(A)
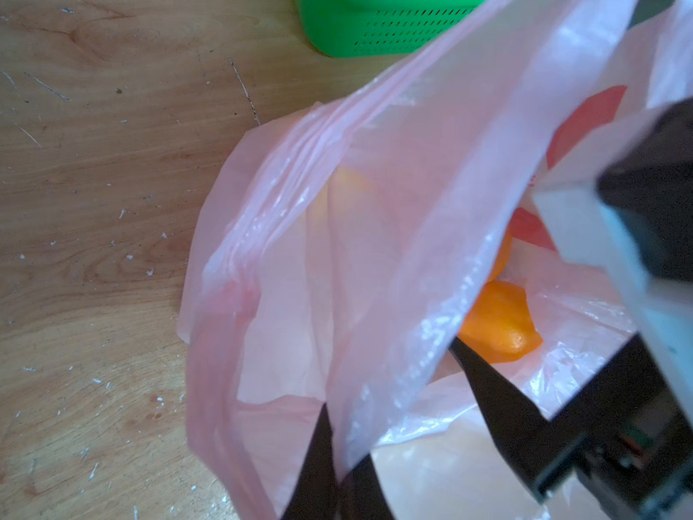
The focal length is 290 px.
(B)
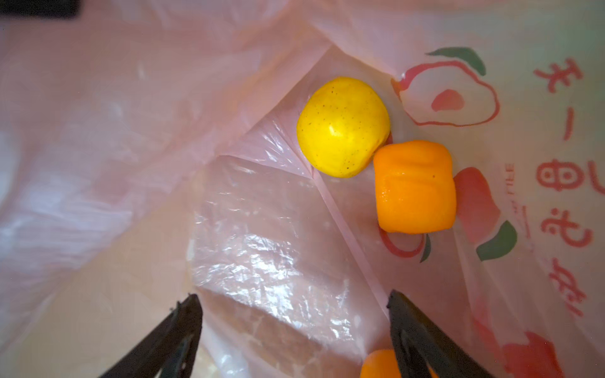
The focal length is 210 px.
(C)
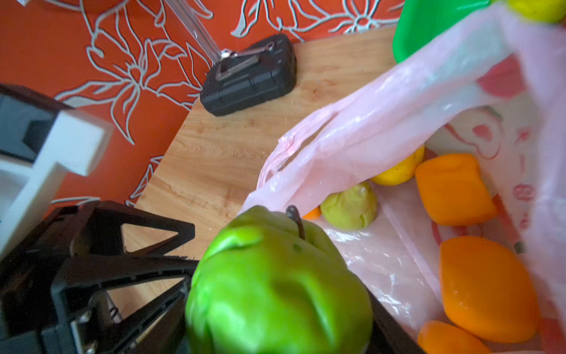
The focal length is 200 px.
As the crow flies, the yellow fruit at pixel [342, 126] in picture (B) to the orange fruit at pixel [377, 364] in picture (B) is 16.1 centimeters.
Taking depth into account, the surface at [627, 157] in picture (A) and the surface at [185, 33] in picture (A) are 31.9 centimeters apart.
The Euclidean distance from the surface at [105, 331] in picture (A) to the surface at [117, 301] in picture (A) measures 2.0 centimeters.
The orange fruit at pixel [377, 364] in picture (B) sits 14.9 centimeters from the camera.
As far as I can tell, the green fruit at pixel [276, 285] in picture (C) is 6.0 centimeters from the camera.
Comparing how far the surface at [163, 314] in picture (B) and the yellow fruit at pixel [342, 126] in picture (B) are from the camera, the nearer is the yellow fruit at pixel [342, 126] in picture (B).
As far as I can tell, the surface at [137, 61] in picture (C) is 55.7 centimeters from the camera.
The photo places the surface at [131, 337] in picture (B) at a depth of 19.3 centimeters.
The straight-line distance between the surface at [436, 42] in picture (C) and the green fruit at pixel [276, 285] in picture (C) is 11.9 centimeters.
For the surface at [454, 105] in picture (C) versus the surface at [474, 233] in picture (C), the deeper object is the surface at [474, 233] in picture (C).
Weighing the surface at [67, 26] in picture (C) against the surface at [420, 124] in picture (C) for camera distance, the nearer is the surface at [420, 124] in picture (C).
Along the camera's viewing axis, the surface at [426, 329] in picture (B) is 7.0 centimeters out.
